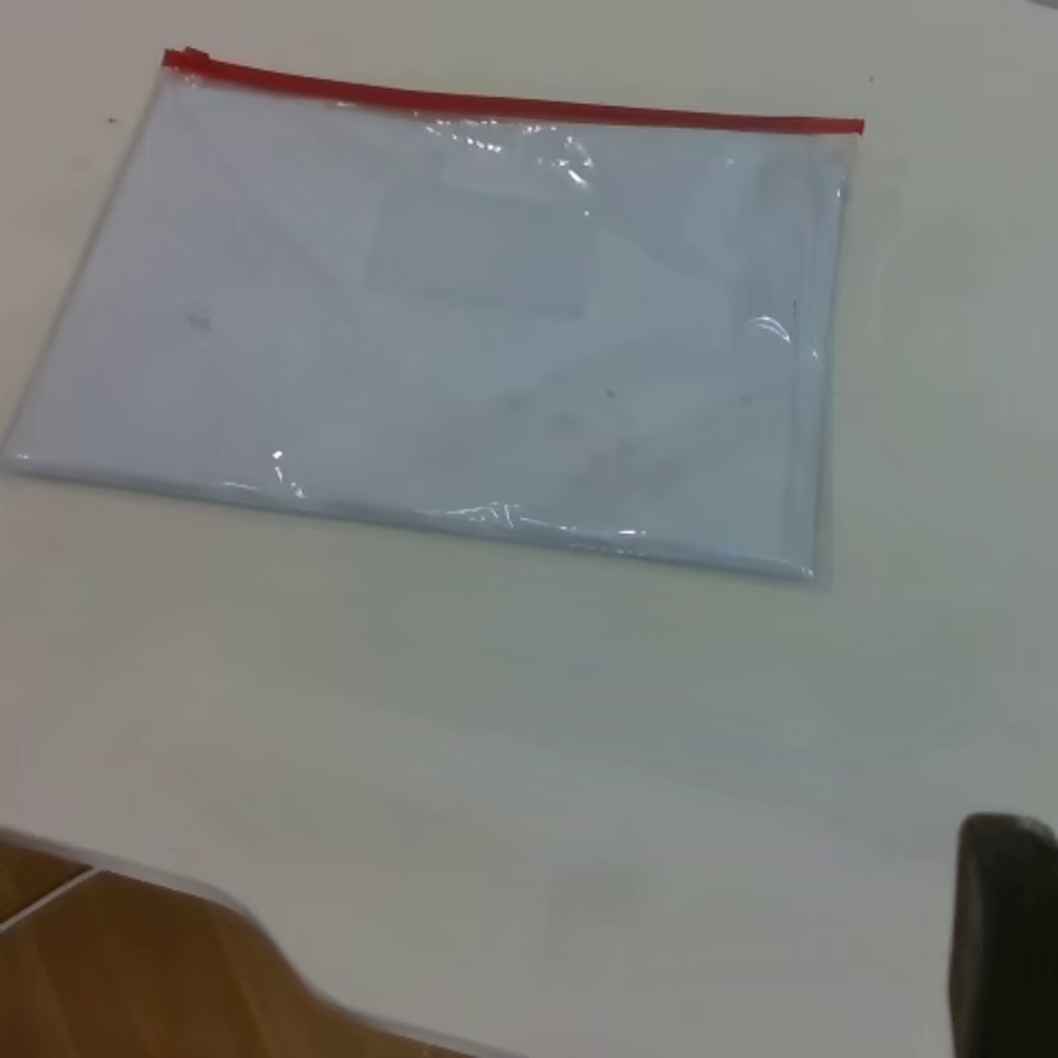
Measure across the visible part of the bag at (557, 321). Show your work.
True size ≈ 31.4 cm
Endpoints: (80, 270), (827, 350)
Size in pixels = √((827 − 80)² + (350 − 270)²) = 751 px
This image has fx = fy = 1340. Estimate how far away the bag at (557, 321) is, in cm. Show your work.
Distance = focal length × true size / size in pixels = 1340 × 31.4 / 751 = 56.0 cm
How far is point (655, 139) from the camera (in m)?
0.63
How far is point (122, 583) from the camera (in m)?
0.50
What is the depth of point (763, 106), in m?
0.65
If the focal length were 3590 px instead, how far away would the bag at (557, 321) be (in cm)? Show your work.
Distance = focal length × true size / size in pixels = 3590 × 31.4 / 751 = 150.1 cm
